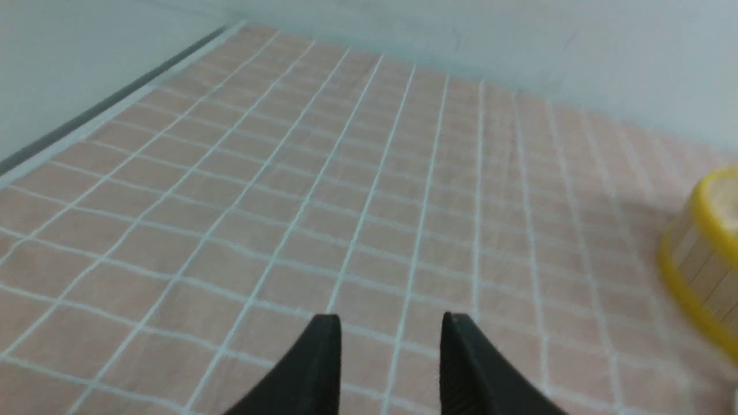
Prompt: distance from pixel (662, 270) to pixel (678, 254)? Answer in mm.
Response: Taking depth into account, pixel (662, 270) and pixel (678, 254) are 21 mm apart.

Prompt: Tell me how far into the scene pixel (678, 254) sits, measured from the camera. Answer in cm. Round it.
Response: Pixel (678, 254) sits 43 cm from the camera.

